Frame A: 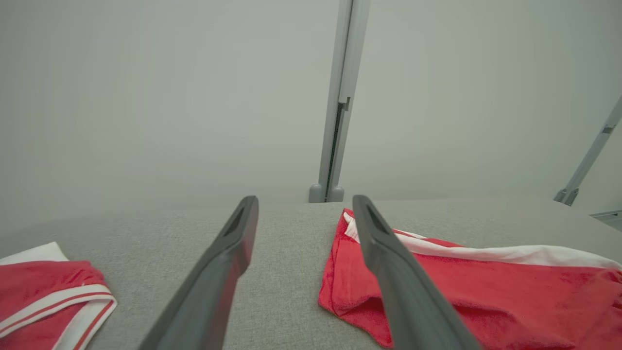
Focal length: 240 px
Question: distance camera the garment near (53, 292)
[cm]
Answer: 19.0

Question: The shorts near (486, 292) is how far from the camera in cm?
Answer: 24.1

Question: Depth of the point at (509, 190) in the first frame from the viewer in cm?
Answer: 87.7

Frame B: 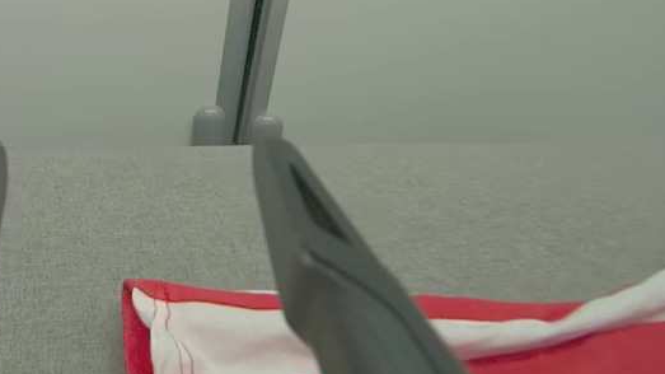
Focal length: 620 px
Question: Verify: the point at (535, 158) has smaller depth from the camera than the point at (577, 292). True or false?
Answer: false

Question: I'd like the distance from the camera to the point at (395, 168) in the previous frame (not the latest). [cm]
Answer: 75.4

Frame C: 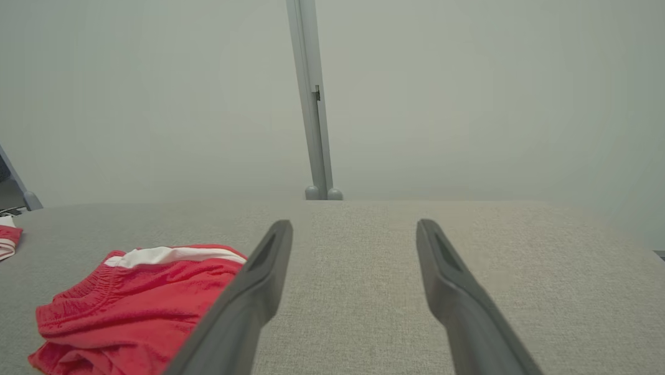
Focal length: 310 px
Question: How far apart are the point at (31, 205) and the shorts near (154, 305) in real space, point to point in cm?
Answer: 118.8

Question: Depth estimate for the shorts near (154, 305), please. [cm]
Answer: 25.5

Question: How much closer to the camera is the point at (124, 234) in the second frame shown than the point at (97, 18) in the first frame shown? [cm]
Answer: 13.7

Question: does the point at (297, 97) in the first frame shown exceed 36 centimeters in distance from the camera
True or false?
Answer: true

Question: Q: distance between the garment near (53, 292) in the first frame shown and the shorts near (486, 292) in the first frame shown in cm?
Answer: 40.3

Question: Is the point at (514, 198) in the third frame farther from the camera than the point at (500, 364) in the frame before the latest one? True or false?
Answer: true

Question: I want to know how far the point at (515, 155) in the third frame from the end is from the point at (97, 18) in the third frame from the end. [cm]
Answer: 121.0

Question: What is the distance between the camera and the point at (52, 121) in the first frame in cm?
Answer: 52.5

